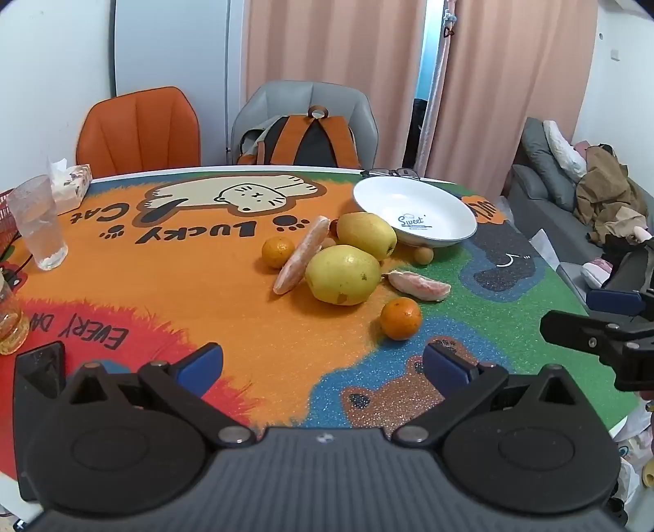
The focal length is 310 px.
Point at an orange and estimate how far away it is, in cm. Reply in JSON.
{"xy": [400, 318], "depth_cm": 27.9}
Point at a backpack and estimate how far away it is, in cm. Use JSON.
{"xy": [296, 139], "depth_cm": 82.3}
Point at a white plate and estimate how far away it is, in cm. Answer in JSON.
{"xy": [425, 215], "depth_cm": 49.9}
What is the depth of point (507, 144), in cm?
169.2
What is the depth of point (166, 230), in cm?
40.3
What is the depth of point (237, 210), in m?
0.461
